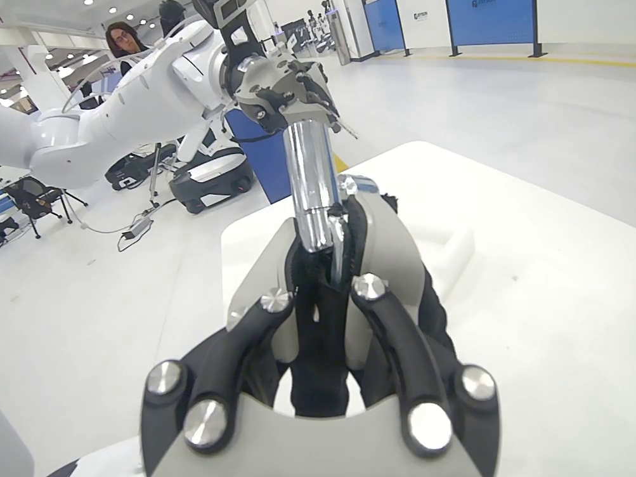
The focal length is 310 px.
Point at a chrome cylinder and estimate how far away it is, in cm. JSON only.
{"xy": [309, 184], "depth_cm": 11.2}
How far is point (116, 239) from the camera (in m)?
3.046
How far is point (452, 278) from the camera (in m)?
0.421
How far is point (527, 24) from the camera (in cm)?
308.5
